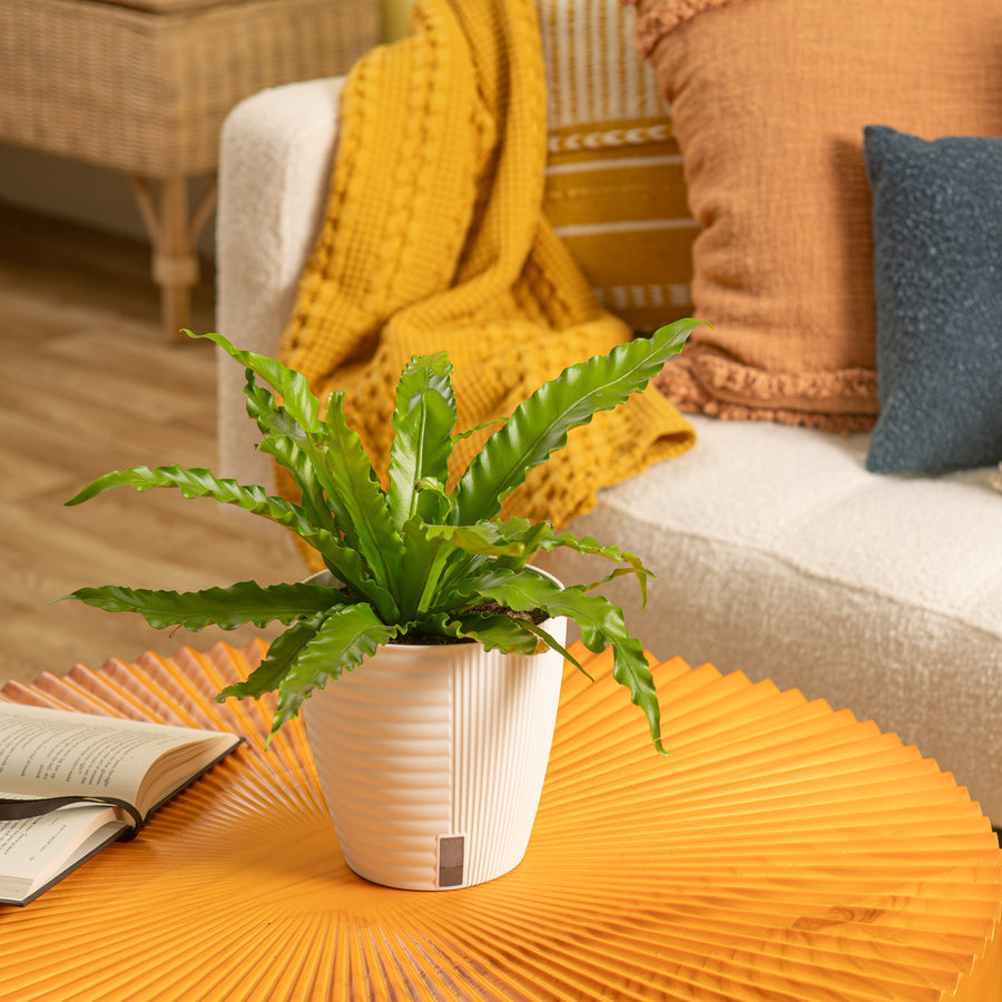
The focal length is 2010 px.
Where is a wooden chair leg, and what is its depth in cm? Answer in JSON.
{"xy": [173, 243], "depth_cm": 293.1}
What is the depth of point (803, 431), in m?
1.726
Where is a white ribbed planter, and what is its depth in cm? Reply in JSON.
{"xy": [436, 760], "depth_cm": 116.2}
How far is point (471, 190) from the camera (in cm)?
184.5
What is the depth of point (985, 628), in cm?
145.9
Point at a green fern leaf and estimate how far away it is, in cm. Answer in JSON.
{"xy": [212, 603], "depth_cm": 118.4}
